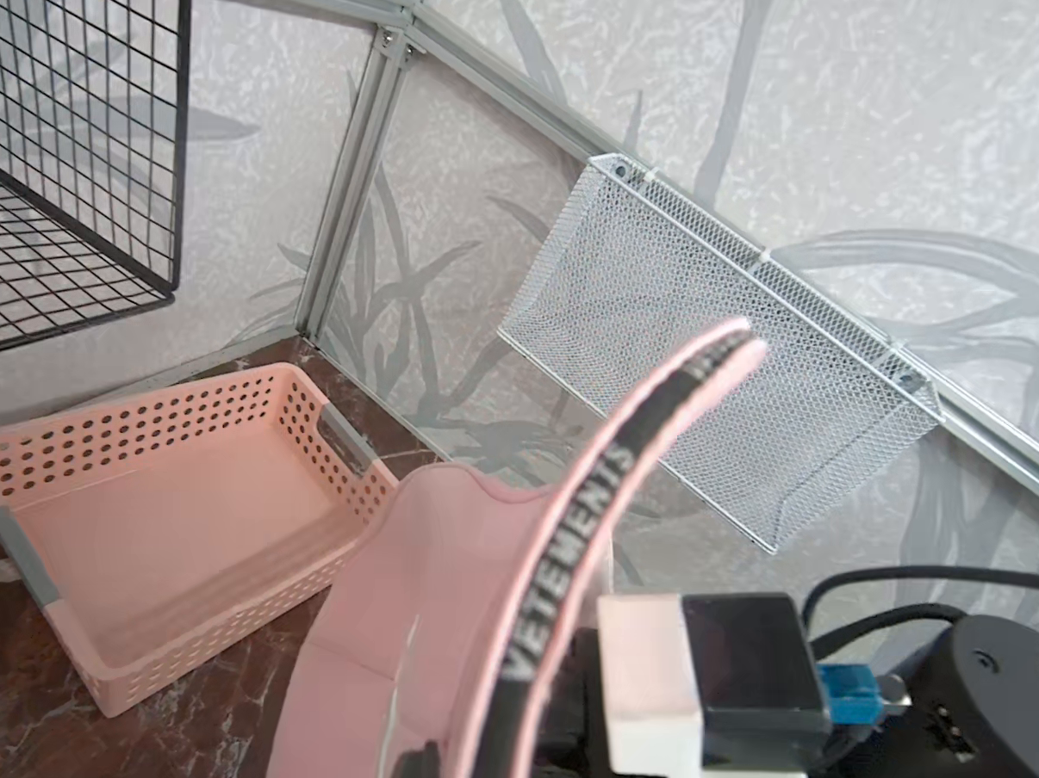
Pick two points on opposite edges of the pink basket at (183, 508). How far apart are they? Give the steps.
Physical size ≈ 30.5 cm
Edges: (27, 586), (329, 405)
Apparent size = √((329 − 27)² + (586 − 405)²) = 352 px
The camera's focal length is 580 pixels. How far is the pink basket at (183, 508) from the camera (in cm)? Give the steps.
Depth = focal length × physical size ÷ apparent size = 580 × 30.5 ÷ 352 = 50.3 cm
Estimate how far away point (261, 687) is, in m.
0.472
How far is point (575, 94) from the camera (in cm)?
59.4
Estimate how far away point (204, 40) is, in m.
0.487
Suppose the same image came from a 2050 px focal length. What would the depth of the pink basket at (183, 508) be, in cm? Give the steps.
Depth = focal length × physical size ÷ apparent size = 2050 × 30.5 ÷ 352 = 177.6 cm
